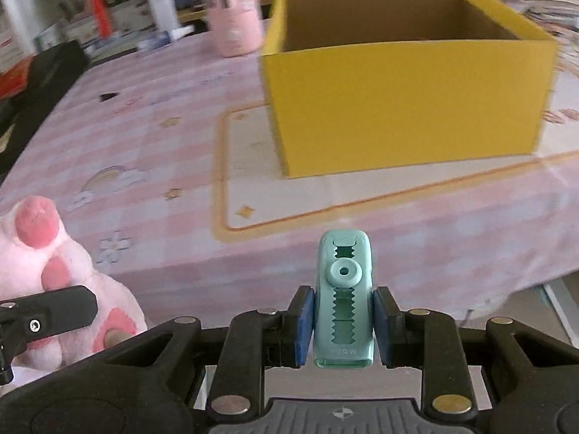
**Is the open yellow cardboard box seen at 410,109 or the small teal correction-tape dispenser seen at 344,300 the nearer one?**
small teal correction-tape dispenser

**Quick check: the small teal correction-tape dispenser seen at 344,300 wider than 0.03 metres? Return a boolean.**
False

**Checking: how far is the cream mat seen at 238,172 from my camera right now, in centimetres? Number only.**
35.0

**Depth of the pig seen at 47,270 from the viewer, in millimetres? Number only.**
122

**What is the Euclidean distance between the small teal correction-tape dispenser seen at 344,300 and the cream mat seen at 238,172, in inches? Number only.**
10.0

